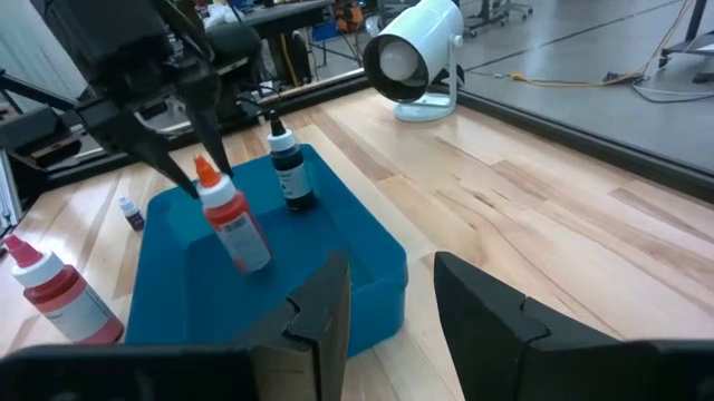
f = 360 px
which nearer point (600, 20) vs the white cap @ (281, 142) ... the white cap @ (281, 142)
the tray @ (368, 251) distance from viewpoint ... 31.8 centimeters
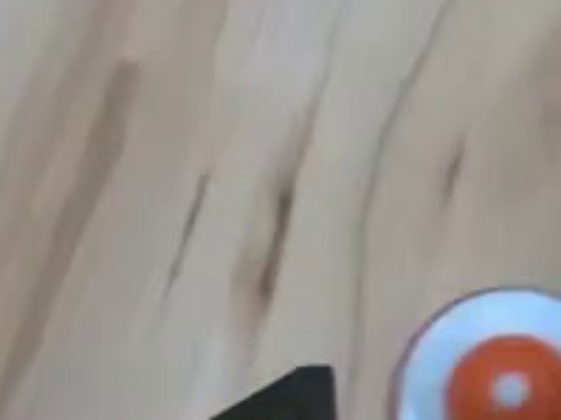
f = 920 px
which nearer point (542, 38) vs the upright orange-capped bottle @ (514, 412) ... the upright orange-capped bottle @ (514, 412)
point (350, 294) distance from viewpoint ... 20.7 centimeters
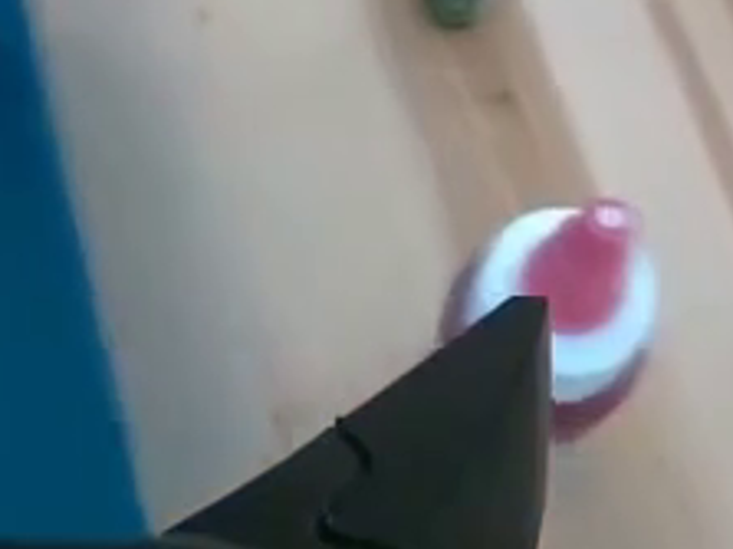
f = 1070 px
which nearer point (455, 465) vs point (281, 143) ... point (455, 465)
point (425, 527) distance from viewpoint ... 6.6 centimeters
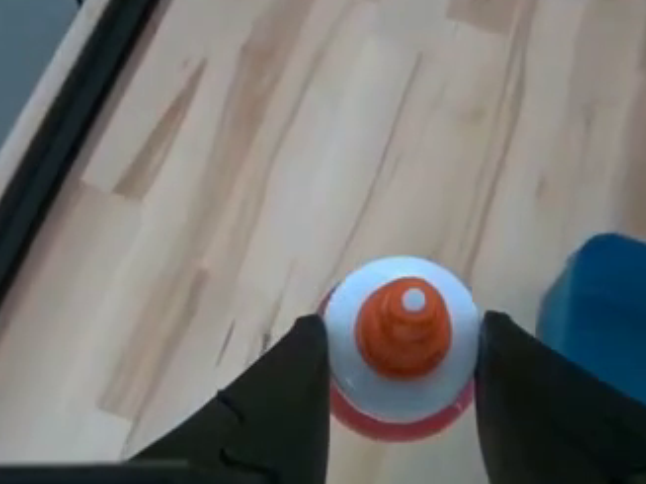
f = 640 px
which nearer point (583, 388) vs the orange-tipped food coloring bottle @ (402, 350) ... point (583, 388)
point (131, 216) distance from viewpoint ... 38.6 centimeters
